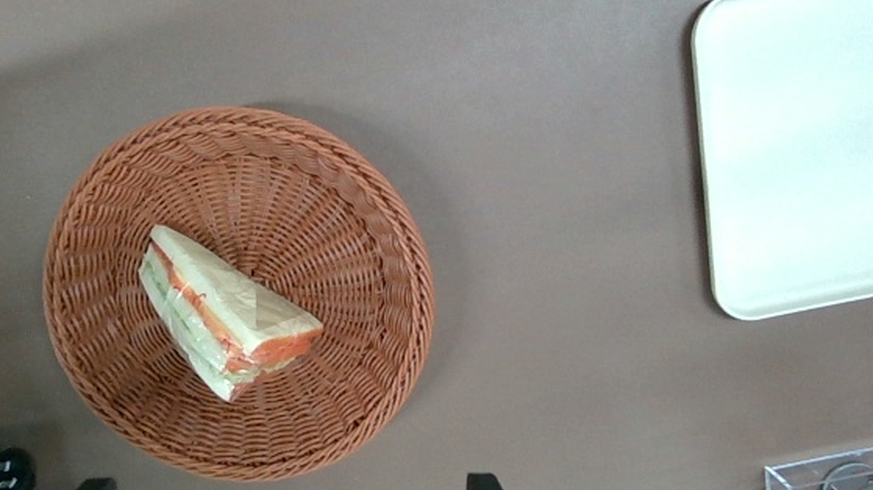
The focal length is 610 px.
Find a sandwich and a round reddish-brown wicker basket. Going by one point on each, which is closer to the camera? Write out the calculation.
Sandwich: pixel (224, 314), depth ≈ 39.7 cm
Round reddish-brown wicker basket: pixel (344, 208), depth ≈ 48.3 cm
Compare the depths: 39.7 < 48.3
Answer: sandwich
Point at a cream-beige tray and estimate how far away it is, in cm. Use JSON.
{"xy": [797, 147], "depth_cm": 48.2}
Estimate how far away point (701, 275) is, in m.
0.506
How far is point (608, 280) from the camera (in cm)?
50.6
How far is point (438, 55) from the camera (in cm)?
46.7
